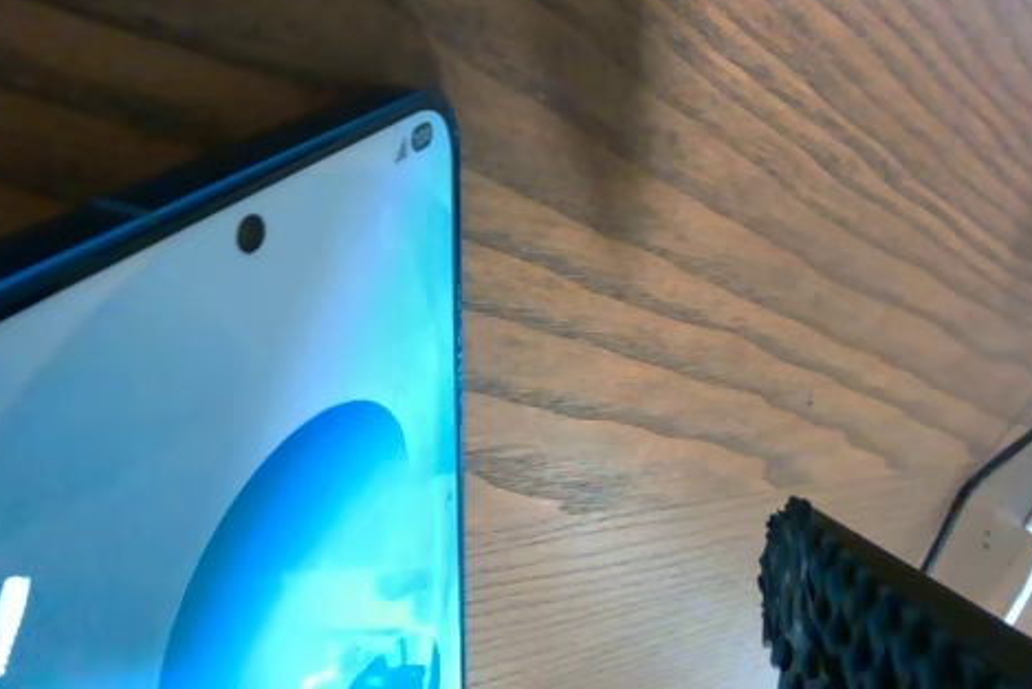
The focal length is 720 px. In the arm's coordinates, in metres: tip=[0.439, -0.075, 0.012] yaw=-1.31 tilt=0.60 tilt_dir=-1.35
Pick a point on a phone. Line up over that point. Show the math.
Phone: pixel (113, 436)
Going straight down, the gripper lands at: (416, 496)
Offset right in the picture ≈ -0.036 m
Offset up in the picture ≈ 0.031 m
Picture right, in the arm's axes = (cos(yaw), sin(yaw)) = (cos(-1.31), sin(-1.31)) = (0.258, -0.966)
Picture up, in the arm's axes = (-sin(yaw), cos(yaw)) = (0.966, 0.258)
Move = offset right · picture right + offset up · picture up = -0.036 · (0.258, -0.966) + 0.031 · (0.966, 0.258) = (0.021, 0.043) m
Target = tip + move = (0.439, -0.075) + (0.021, 0.043) = (0.460, -0.032) m
Length of the move = √(0.021² + 0.043²) = 0.048 m
Lined up already (within 0.02 m)? 0.048 ≥ 0.02, so no
